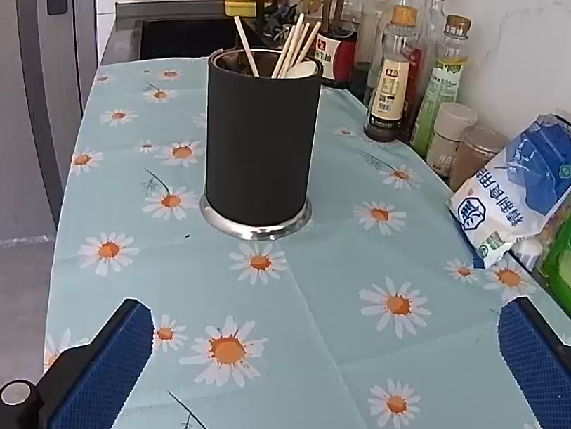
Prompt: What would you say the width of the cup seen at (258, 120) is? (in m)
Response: Looks like 0.10 metres.

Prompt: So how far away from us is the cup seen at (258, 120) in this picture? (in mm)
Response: I'd say 366 millimetres.

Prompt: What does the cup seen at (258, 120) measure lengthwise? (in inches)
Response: It comes to about 8 inches.

